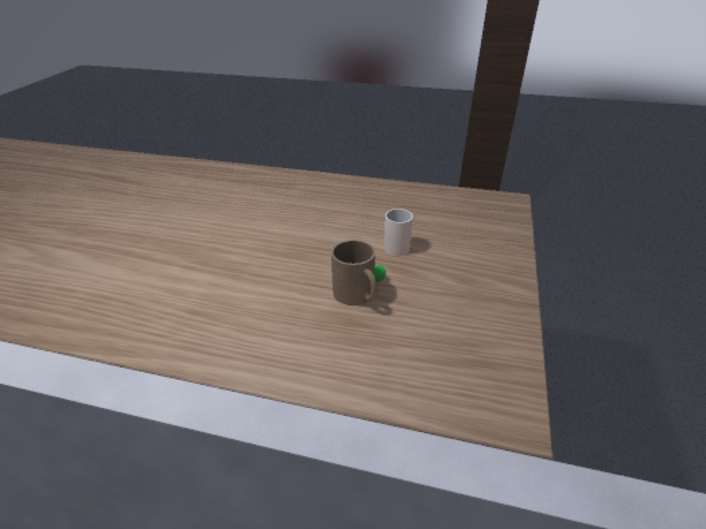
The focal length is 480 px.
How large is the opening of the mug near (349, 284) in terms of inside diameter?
0.065 m
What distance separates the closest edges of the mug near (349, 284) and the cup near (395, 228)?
0.099 m
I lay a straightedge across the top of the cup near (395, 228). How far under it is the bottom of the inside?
0.071 m
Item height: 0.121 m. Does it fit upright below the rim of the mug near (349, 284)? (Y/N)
N
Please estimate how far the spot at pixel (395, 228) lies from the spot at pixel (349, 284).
0.171 m
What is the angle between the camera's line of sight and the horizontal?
36°
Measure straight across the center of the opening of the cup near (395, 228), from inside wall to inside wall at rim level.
0.047 m
